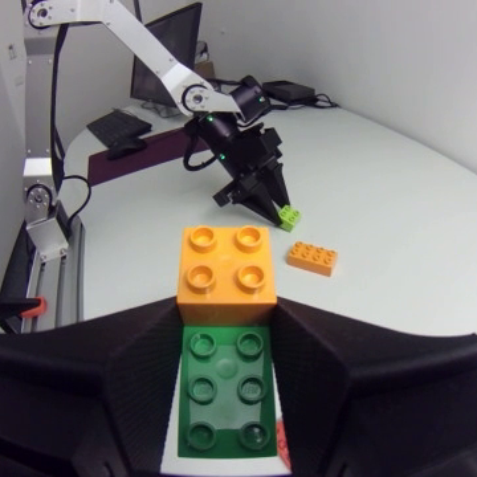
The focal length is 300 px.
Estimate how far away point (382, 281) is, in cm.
36.6
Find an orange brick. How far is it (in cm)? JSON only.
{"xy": [225, 278], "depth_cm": 10.0}
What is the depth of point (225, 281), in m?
0.099
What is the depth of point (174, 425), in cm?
24.7
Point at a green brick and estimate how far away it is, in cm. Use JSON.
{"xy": [225, 398], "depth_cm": 8.9}
